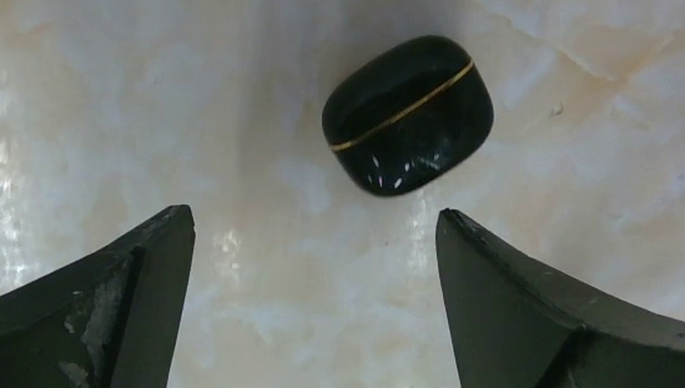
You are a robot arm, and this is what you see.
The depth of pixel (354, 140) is 0.169 m.
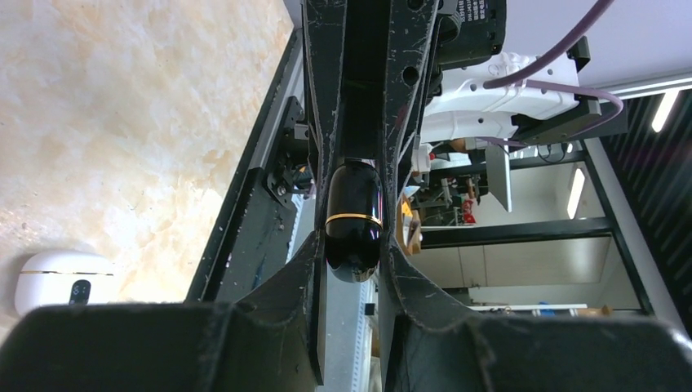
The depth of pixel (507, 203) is 1.105 m.
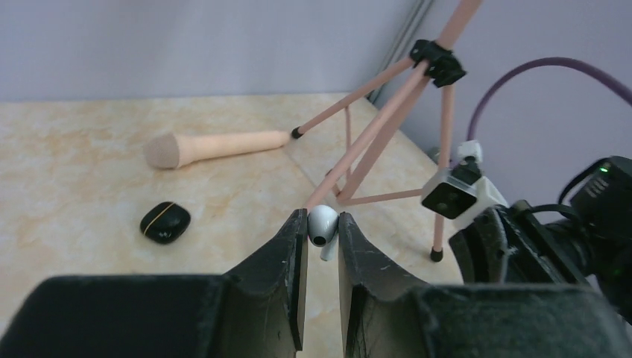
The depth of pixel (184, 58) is 0.536 m.
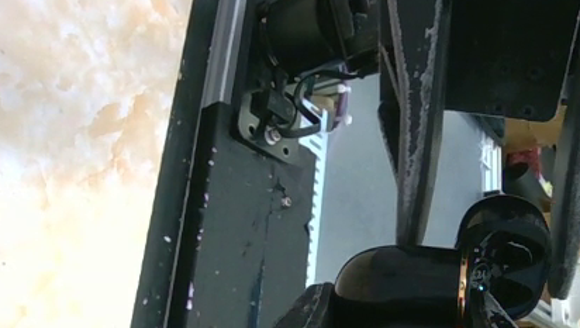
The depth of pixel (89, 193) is 0.368 m.
